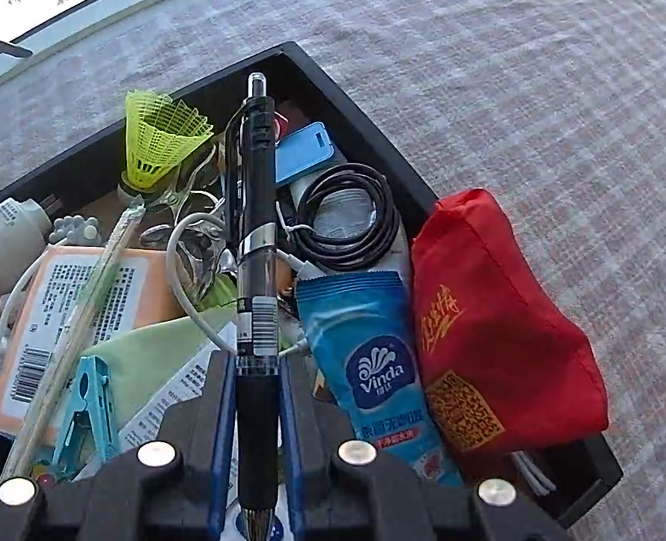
(1) Need depth of the container at (411, 188) from the camera. Roughly is fine.
Solution: about 251 millimeters
(2) Along the viewing direction, how far away is the black pen at (256, 226)? Roughly is fine.
Solution: about 125 millimeters
(3) So how far away from us is point (179, 514) in this picture? Roughly is fine.
Solution: about 67 millimeters
(4) How much distance lies between the container at (411, 188) and the black pen at (256, 226), point to point? Roughly is fine.
Solution: about 145 millimeters
(5) From where this photo was taken, how far away is point (1, 120)? Roughly is fine.
Solution: about 364 millimeters
(6) What is the distance between the camera and point (299, 392)? Roughly is fine.
Solution: about 107 millimeters
(7) How far away from the viewer does point (473, 94) sit? Roughly is fine.
Solution: about 345 millimeters
(8) Tell me the distance between point (299, 392) and point (98, 354). Roughly is fine.
Solution: about 128 millimeters
